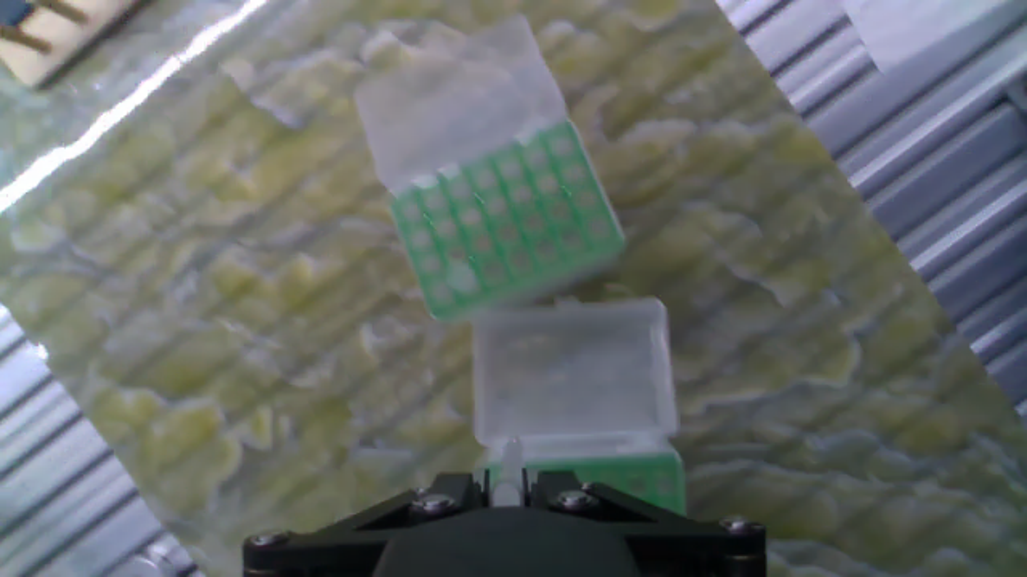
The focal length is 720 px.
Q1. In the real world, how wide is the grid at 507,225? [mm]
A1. 124 mm.

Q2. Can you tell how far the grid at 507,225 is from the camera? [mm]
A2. 439 mm.

